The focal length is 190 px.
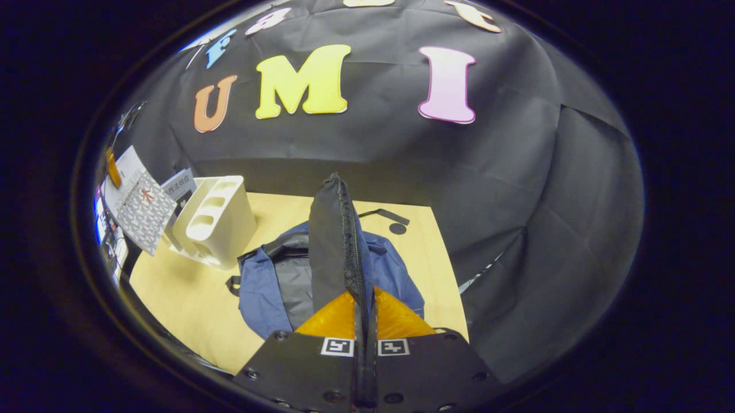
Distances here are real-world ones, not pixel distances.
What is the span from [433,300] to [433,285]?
1.87 inches

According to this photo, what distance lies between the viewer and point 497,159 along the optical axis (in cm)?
44.8

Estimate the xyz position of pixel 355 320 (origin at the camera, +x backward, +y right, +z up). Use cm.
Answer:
(-9.5, -0.5, -6.2)

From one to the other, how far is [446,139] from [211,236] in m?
0.68

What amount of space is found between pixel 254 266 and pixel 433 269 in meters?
0.46

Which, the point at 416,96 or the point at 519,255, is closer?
the point at 416,96

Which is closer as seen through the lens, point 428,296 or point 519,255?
point 428,296

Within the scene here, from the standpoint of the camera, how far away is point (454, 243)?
2.418 ft

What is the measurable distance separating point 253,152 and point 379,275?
67.3cm

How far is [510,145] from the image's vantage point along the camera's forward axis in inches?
15.76

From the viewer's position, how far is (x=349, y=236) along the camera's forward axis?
0.477 feet

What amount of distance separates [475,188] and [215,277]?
860 millimetres

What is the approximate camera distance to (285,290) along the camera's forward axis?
0.37 meters

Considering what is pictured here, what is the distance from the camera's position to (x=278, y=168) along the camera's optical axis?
24.90 inches

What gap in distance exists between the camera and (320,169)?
2.027 feet

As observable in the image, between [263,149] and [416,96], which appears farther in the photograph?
[263,149]

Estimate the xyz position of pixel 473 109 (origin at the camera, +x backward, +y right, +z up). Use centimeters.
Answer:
(-36.5, 30.2, 35.8)

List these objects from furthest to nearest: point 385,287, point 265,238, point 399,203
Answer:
point 399,203, point 265,238, point 385,287

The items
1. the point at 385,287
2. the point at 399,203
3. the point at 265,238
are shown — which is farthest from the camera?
the point at 399,203

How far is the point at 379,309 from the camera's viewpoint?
0.11m

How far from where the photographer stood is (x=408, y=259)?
487 millimetres

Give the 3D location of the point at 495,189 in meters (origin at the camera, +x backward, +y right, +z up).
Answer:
(-0.520, 0.445, 0.136)

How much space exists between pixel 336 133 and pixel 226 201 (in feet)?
1.28
